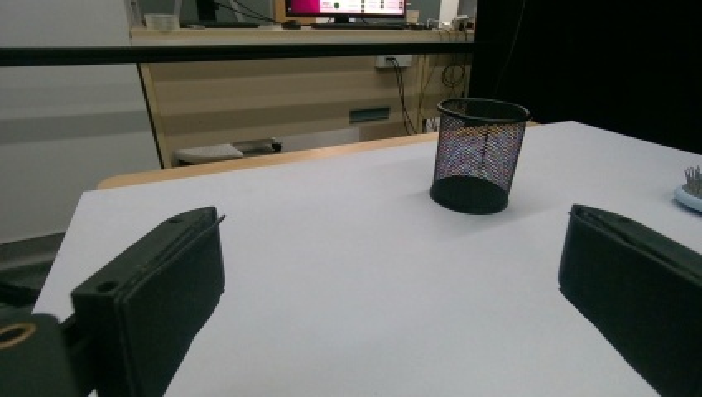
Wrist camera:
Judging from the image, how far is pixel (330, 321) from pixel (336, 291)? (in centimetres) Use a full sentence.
In the real scene, pixel (330, 321) and pixel (336, 291) are separated by 2.8 centimetres, point to point.
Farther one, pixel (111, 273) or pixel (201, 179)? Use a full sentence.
Comparing pixel (201, 179) and pixel (111, 273), the more distant object is pixel (201, 179).
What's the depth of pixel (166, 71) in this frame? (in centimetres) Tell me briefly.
The image puts pixel (166, 71) at a depth of 125.4 centimetres.
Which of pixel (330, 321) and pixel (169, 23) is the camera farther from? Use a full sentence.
Of pixel (330, 321) and pixel (169, 23), the one sitting further away is pixel (169, 23).
